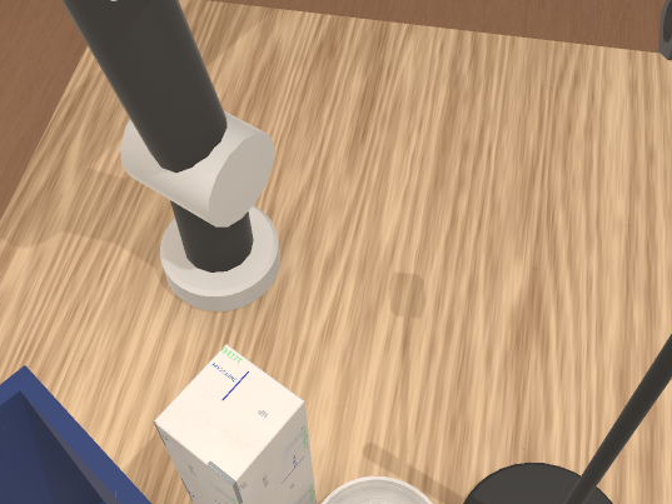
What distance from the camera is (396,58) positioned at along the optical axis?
1.00 m

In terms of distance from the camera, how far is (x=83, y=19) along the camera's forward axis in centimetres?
52.0

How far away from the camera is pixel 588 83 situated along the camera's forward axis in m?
0.97

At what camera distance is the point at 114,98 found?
3.194 feet

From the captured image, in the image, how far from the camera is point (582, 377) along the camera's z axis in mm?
779
